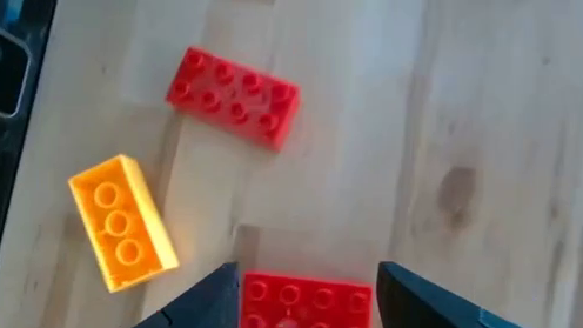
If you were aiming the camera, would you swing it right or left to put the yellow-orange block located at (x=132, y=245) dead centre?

left

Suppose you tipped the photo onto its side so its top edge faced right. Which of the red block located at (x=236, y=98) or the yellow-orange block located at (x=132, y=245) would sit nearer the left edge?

the yellow-orange block

